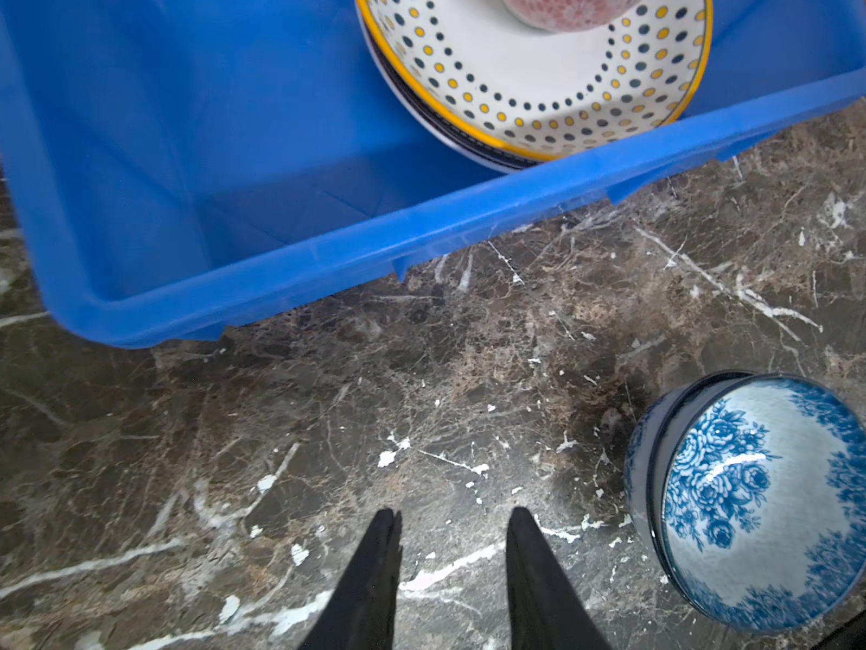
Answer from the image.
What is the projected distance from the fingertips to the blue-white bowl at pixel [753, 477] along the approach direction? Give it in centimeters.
Roughly 9.3 centimeters ahead of the tips.

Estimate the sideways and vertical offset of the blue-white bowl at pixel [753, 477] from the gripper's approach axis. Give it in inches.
Aligning the claw with the blue-white bowl at pixel [753, 477] in the tool frame takes 7.2 inches to the right and 3.4 inches down.

